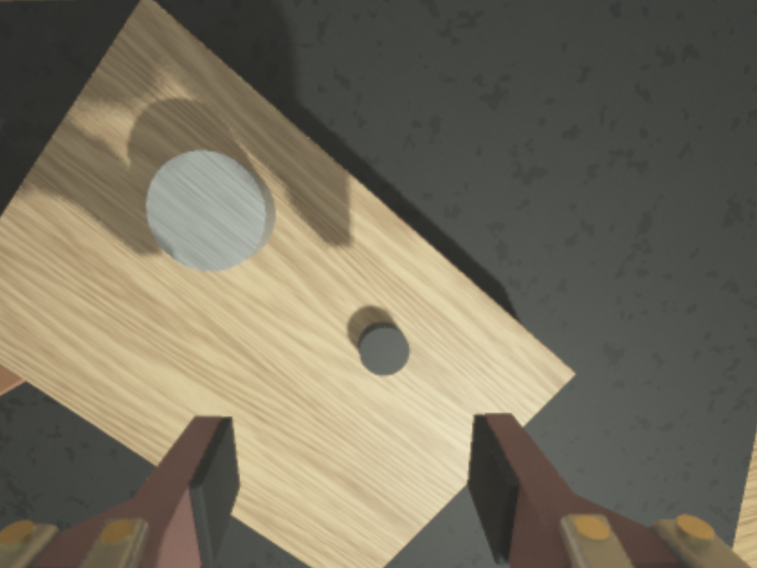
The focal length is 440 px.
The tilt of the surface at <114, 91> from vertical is 90 deg.
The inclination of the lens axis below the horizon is 79 deg.
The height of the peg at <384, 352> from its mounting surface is 1 cm.
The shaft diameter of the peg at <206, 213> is 4 cm.
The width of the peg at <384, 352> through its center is 2 cm.
